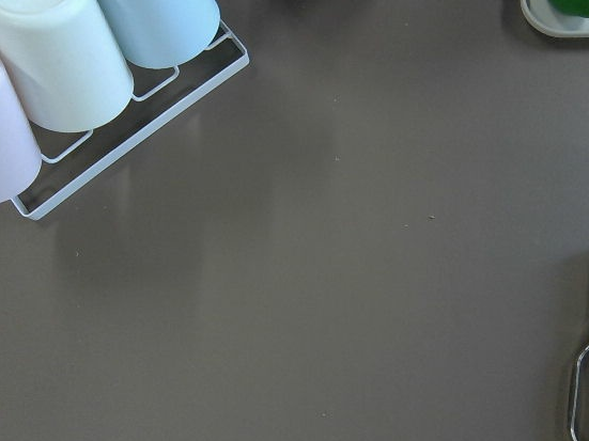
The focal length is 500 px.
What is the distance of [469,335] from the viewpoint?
14.69 inches

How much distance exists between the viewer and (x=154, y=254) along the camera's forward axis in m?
0.401

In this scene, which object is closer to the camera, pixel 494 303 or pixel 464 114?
pixel 494 303

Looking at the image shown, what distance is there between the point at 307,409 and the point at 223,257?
0.433ft

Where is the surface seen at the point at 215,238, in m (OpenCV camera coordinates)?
(-0.063, 0.015, 0.401)

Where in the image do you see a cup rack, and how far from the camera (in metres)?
(141, 135), 0.417 metres

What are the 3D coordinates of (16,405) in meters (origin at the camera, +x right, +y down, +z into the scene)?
(-0.211, 0.141, 0.381)

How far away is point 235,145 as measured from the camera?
16.44 inches

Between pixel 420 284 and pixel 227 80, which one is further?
pixel 227 80

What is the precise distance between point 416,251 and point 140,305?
8.69 inches

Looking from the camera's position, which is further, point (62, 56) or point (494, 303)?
point (494, 303)

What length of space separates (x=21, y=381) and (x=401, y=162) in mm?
343

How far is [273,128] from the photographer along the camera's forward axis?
16.50 inches

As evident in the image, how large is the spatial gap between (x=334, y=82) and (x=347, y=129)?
0.146 feet

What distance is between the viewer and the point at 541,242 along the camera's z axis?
1.264 feet

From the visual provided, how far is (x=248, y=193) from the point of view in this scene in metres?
0.408

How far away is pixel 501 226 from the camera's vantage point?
39.0cm

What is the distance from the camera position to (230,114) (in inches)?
16.70
